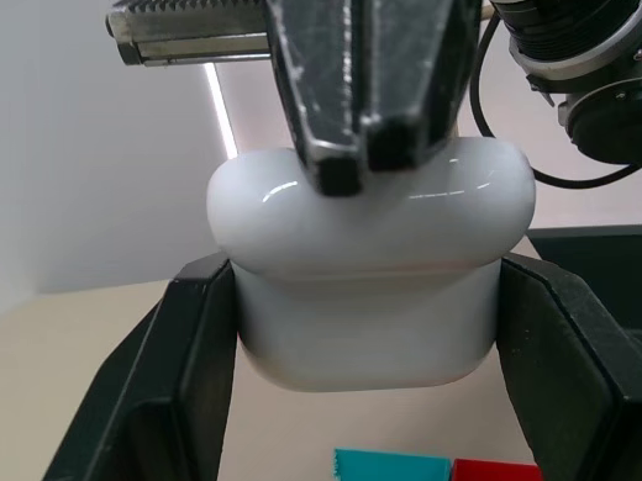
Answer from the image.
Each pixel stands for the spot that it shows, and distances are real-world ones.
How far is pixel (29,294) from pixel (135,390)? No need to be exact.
I'd say 821 mm.
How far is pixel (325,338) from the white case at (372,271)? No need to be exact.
I'd say 19 mm.
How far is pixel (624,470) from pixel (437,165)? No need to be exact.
I'd say 46 mm.
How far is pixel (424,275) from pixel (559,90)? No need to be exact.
I'd say 226 mm.
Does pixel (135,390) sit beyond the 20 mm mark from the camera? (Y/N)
Y.
